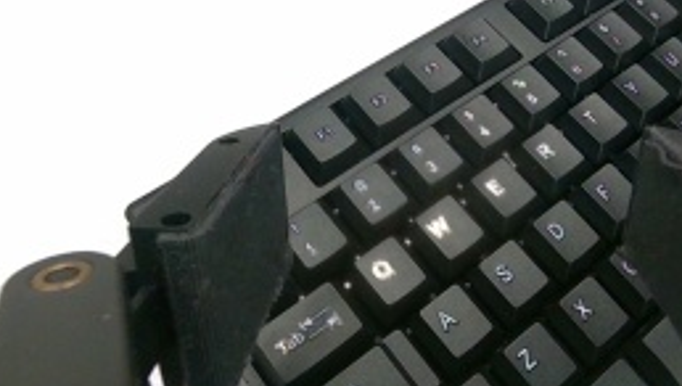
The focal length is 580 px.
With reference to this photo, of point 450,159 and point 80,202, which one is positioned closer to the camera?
point 450,159

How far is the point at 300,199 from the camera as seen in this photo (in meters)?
0.150

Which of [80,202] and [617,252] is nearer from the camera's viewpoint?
[617,252]

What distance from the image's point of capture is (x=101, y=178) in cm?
17.5

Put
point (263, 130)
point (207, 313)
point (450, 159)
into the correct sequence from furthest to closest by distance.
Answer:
point (450, 159) → point (263, 130) → point (207, 313)

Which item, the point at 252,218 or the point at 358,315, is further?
the point at 358,315

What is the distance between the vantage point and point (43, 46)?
198 millimetres

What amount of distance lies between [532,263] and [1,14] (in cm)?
18.5

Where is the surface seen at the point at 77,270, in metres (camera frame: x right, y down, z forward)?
(-0.034, 0.010, 0.080)

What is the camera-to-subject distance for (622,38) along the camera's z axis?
0.169 meters

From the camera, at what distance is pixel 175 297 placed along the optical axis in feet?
0.260

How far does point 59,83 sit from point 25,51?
0.018 meters

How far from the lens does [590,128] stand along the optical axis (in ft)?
0.507

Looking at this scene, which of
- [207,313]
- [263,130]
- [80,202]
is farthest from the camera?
[80,202]

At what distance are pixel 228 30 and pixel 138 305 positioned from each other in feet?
0.463

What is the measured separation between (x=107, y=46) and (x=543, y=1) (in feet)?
0.459

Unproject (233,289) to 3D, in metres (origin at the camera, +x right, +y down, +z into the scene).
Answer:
(-0.016, 0.015, 0.088)

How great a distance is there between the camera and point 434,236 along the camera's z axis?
0.140m

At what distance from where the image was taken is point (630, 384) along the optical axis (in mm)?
124

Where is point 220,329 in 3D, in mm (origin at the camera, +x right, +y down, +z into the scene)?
(-17, 20, 85)

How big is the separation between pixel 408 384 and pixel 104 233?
0.094 meters

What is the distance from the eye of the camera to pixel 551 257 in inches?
5.48
